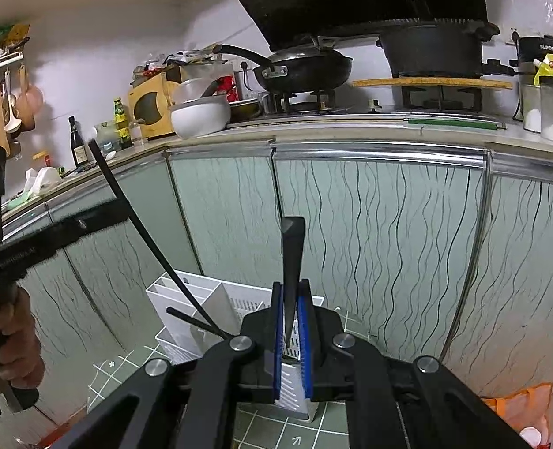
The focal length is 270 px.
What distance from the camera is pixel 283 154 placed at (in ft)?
1.916

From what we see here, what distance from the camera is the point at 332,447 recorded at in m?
0.264

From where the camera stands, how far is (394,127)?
0.419 m

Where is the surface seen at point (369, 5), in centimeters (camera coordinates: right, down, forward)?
(31.2, -76.0, 66.9)

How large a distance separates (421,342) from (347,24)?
1075mm

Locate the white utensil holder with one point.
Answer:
[202,297]

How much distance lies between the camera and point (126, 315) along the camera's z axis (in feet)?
2.632

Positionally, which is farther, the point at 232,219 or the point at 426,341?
the point at 232,219

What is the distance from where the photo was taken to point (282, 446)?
27.6 centimetres

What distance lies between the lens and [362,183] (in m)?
0.502

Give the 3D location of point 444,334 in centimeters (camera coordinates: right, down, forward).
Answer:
(39.4, 25.9, 51.2)

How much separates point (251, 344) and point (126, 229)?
0.850m

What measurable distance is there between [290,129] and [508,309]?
0.602 metres

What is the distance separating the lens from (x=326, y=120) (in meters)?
0.543

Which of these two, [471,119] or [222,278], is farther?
[222,278]

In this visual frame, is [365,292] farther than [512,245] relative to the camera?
Yes

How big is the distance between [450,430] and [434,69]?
27.11 inches

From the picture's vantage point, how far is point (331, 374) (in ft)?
0.231
